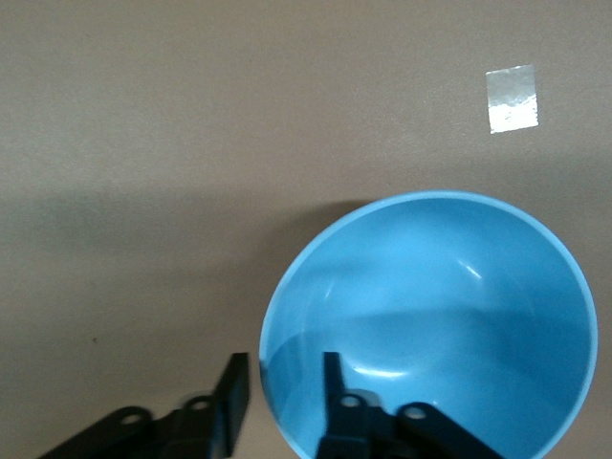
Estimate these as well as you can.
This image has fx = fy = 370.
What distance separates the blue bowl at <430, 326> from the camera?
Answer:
approx. 7.3 inches
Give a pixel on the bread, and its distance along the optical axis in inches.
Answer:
I'd need a view that shows the bread, and this one doesn't.
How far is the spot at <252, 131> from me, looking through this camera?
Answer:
approx. 7.2 inches
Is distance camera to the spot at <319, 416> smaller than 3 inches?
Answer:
no
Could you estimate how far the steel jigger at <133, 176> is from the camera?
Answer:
I don't see any steel jigger in this image.
